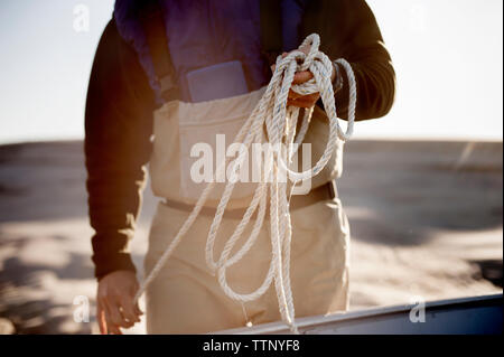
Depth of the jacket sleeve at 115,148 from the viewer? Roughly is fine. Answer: Roughly 1.3 m.
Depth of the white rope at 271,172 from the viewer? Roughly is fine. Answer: Roughly 1.0 m.
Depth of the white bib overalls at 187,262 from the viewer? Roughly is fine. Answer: Roughly 1.2 m.
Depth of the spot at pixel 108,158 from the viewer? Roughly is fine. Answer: Roughly 1.3 m.
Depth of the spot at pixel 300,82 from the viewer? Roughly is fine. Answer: Roughly 1.0 m.
